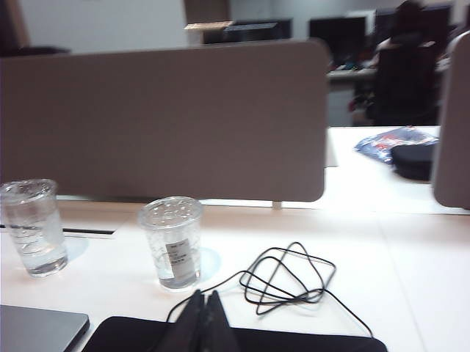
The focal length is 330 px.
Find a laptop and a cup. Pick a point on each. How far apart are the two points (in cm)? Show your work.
Laptop: pixel (30, 329), depth ~ 42.6 cm
Cup: pixel (30, 212), depth ~ 51.1 cm
Difference in the image plane ~ 15.0 cm
Depth difference = 51.1 - 42.6 = 8.5 cm
Total distance = sqrt(difference in the image plane**2 + depth difference**2) = sqrt(15.0**2 + 8.5**2) = 17.2 cm
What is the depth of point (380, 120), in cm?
305.0
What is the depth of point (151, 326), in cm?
43.9
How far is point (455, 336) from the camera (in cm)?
40.0
